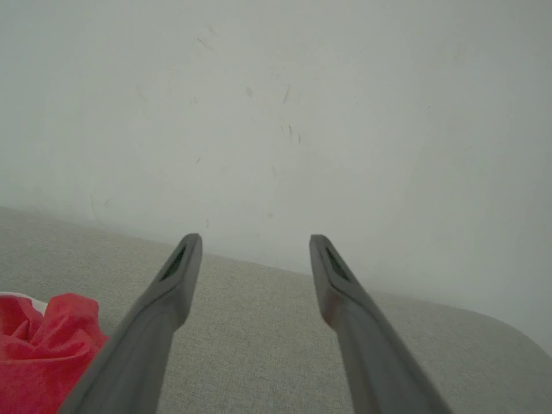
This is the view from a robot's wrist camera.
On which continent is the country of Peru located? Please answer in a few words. South America
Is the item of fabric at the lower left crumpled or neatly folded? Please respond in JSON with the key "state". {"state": "crumpled"}
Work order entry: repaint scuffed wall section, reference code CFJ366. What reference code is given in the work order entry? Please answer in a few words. CFJ366
I want to know how far the white wall located at (259, 115) is from the camera. In millimetres, please. Leave out the unit. 507
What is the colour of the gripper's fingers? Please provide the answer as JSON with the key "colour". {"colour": "grey"}
how far the white wall located at (259, 115) from the spot at pixel (256, 234)
In millimetres, please. Leave out the unit. 219
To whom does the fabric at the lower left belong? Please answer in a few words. The photo cannot show that.
